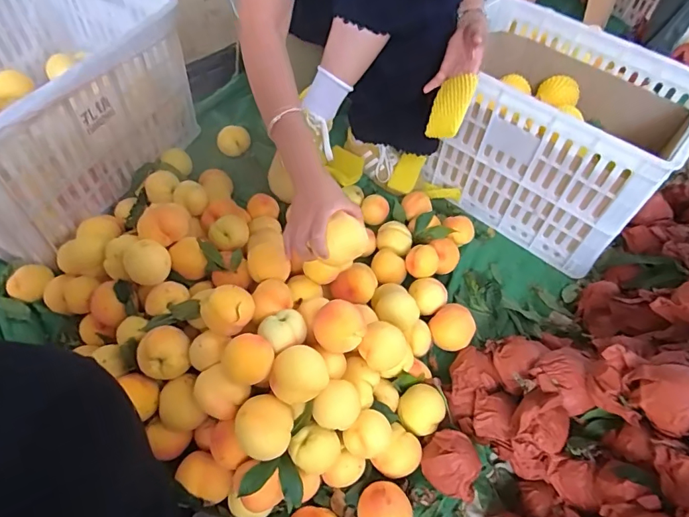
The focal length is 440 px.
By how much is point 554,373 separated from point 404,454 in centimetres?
24.8

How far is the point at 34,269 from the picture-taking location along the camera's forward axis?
791 millimetres

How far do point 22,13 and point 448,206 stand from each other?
39.36 inches

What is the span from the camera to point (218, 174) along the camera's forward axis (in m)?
0.979

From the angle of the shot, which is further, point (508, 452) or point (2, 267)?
point (2, 267)

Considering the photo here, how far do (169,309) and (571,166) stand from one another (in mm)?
723

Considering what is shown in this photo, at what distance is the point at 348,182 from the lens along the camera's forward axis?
3.186 ft

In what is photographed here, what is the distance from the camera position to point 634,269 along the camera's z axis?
0.875 metres

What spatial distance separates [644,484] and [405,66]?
0.709 metres

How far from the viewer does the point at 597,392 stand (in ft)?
1.938

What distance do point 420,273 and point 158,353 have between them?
18.38 inches

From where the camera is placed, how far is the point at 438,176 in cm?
102.9

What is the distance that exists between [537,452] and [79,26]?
120.4 cm

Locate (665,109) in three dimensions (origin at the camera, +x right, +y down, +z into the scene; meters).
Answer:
(0.682, -0.316, 0.945)

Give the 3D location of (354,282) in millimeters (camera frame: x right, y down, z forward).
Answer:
(17, 41, 759)

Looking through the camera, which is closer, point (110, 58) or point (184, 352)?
point (184, 352)

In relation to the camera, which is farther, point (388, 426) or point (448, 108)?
point (448, 108)

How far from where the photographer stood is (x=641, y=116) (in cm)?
99.3

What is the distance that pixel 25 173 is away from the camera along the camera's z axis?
0.732 metres

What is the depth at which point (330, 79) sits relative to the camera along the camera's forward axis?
748mm

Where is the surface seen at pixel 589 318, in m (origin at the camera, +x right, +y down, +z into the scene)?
(0.465, 0.115, 0.837)

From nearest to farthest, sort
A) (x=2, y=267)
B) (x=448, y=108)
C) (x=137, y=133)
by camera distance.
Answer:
(x=448, y=108), (x=2, y=267), (x=137, y=133)

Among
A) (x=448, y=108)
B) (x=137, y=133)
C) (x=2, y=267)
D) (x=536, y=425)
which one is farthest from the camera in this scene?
(x=137, y=133)
